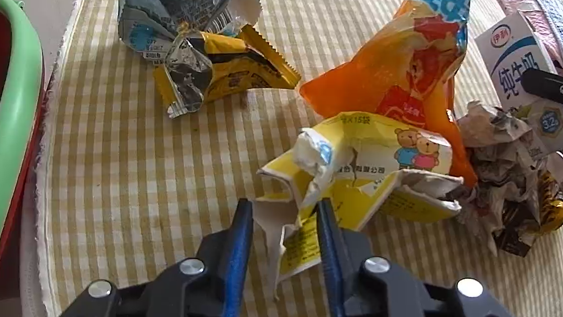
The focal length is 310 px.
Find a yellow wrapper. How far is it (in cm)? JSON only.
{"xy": [205, 67], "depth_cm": 14.6}
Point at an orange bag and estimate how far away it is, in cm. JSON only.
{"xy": [401, 74], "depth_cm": 15.0}
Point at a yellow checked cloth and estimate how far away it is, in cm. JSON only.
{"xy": [132, 185], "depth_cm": 14.3}
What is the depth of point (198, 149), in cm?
16.2
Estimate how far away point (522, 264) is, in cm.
19.1
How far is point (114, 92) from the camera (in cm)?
16.1
